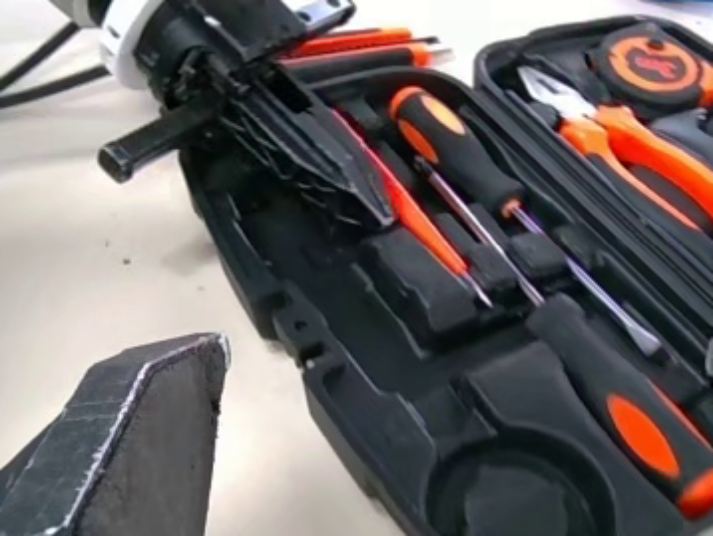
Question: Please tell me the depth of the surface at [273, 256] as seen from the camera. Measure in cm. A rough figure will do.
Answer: 31 centimeters

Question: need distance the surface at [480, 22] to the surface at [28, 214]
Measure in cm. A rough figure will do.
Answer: 27 centimeters

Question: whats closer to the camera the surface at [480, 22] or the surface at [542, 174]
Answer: the surface at [542, 174]

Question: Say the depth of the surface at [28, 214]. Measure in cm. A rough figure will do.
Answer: 33 centimeters

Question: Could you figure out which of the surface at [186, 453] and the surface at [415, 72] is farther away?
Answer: the surface at [415, 72]

